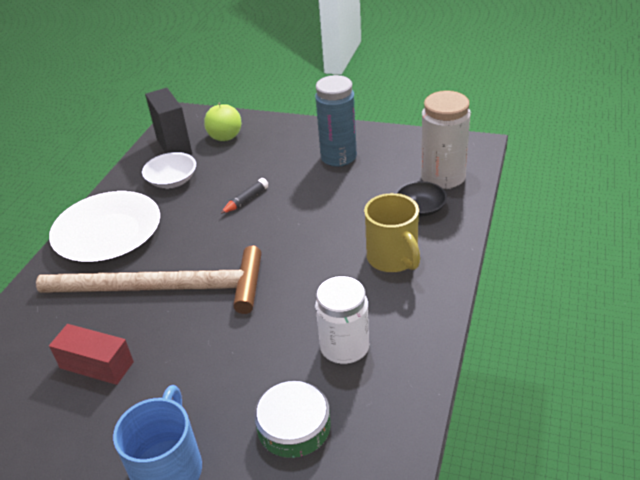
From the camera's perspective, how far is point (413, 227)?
3.188 feet

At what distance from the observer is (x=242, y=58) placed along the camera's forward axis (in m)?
3.06

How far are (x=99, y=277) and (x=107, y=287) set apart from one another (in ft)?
0.06

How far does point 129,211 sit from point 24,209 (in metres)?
1.37

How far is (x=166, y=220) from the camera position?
1.14 m

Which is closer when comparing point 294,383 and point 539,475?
point 294,383

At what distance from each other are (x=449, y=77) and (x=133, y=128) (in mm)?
1239

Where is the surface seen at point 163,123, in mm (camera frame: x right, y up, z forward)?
(-267, 199, 1217)

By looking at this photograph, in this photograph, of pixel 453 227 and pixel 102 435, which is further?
pixel 453 227

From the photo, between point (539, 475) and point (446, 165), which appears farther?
point (539, 475)

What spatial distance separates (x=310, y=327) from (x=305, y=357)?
0.167 feet

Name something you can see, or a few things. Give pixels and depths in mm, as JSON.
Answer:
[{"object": "jar", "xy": [445, 139], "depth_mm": 1078}, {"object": "block", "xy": [92, 354], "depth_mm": 874}]

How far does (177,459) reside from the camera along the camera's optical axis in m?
0.73

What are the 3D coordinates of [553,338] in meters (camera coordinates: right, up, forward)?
(0.579, -0.244, 1.766)

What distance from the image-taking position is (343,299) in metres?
0.84

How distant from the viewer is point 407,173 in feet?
3.89

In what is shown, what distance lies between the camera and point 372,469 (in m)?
0.78

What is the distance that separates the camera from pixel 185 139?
1.25 metres
